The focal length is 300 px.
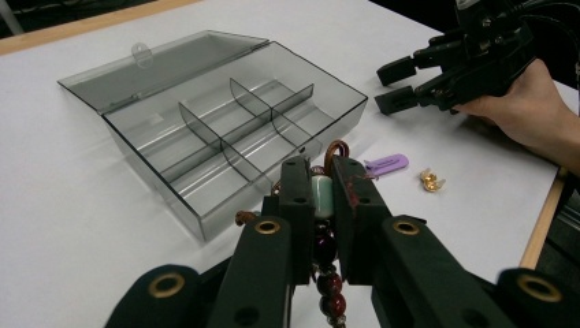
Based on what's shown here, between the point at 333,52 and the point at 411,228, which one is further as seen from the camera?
the point at 333,52

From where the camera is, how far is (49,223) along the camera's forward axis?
8.22 inches

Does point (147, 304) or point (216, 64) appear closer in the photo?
point (147, 304)

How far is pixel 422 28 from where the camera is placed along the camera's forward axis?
18.81 inches

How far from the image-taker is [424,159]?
0.291m

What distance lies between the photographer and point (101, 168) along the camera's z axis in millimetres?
242

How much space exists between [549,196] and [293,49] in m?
0.321

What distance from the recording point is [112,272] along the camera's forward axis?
0.635 feet

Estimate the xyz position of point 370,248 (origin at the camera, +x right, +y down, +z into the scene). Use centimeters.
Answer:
(2.1, 2.2, 7.7)

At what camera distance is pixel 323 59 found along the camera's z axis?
0.384 m

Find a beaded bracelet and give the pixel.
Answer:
(323, 198)

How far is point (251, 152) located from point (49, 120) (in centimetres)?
18.6

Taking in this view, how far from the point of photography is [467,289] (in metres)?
0.052

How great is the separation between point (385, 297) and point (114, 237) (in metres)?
0.202

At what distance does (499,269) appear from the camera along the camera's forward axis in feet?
0.738

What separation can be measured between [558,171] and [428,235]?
13.32 inches

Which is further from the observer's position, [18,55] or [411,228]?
[18,55]

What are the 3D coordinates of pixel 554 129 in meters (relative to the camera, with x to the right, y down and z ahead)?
(0.242, -0.032, 0.270)

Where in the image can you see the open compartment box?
(226,129)
